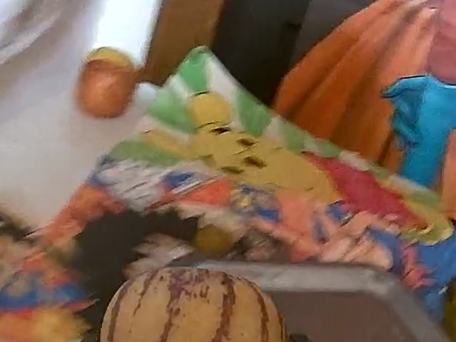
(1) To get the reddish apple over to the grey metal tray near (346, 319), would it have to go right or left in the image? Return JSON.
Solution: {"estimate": "right"}
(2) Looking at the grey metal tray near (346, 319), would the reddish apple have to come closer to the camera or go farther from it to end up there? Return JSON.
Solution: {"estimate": "closer"}
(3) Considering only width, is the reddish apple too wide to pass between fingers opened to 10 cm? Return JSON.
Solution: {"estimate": false}
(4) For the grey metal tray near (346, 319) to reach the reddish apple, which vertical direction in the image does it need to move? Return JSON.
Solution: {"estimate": "up"}
